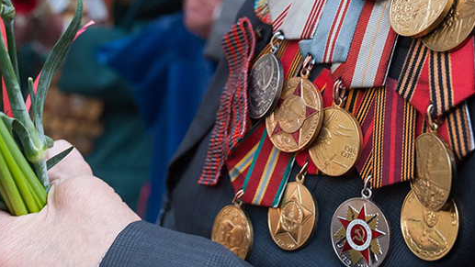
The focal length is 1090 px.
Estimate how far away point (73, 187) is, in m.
0.490
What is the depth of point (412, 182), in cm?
45.8
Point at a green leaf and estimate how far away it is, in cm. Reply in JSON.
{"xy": [55, 63], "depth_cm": 50.8}
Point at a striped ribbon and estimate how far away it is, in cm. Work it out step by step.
Location: (231, 100)
Endpoints: (212, 184), (247, 19)
Span in pixels = sqrt((247 - 212)^2 + (184 - 19)^2) = 169 px
Real span ≈ 8.5 cm
Distance = focal length * real span / span in pixels = 1090 * 8.5 / 169 = 54.8 cm
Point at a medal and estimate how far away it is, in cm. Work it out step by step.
Location: (433, 169)
Endpoints: (431, 105), (434, 210)
Span in pixels = sqrt((434 - 431)^2 + (210 - 105)^2) = 105 px
Real span ≈ 4.3 cm
Distance = focal length * real span / span in pixels = 1090 * 4.3 / 105 = 44.6 cm
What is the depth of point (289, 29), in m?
0.522
